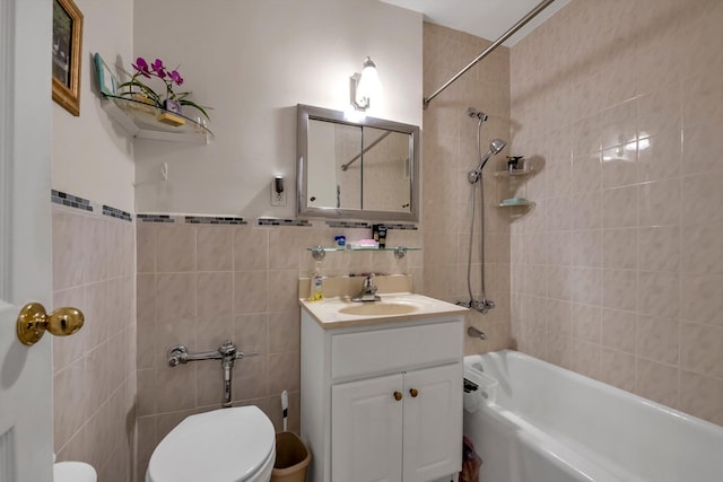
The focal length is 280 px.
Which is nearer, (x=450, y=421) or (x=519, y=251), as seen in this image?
(x=450, y=421)

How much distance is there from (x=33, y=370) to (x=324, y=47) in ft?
5.47

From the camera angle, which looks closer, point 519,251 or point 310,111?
point 310,111

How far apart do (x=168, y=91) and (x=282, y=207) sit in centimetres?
65

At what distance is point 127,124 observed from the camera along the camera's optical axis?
1104mm

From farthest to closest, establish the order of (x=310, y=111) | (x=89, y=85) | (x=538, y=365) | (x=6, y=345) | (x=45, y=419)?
(x=538, y=365), (x=310, y=111), (x=89, y=85), (x=45, y=419), (x=6, y=345)

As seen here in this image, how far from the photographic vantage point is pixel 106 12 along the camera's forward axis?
0.99 metres

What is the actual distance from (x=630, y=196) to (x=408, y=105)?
1250 mm

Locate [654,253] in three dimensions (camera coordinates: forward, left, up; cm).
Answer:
(134, -139, -6)

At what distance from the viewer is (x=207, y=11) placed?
1307mm

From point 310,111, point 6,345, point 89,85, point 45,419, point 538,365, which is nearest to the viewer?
point 6,345

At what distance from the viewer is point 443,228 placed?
185 centimetres

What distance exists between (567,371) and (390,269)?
3.96 feet

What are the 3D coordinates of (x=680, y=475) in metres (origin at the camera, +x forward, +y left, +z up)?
(1.17, -1.32, -0.97)

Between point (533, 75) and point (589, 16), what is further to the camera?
point (533, 75)

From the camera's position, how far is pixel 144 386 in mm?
1237

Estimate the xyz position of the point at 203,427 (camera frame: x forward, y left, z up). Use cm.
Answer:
(103, 57, -68)

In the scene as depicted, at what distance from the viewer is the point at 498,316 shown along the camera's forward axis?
79.7 inches

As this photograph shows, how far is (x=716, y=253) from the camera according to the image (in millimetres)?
1156

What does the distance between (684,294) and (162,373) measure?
2326mm

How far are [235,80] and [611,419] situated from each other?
8.21 ft

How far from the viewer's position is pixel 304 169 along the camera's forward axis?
56.9 inches

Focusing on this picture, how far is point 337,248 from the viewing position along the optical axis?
145cm
